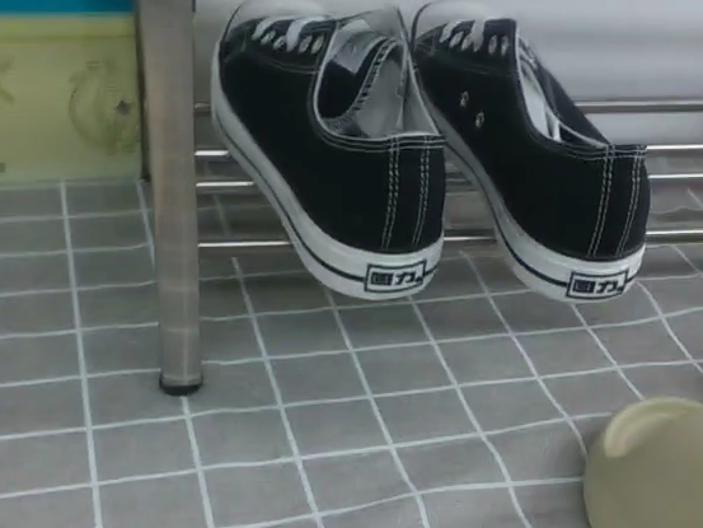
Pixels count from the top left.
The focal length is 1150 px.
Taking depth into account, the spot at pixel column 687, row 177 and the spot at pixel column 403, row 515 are 374 millimeters apart.
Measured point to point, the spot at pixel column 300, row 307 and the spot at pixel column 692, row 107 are 336 millimeters apart.
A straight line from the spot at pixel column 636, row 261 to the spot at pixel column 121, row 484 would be 278 millimeters long.
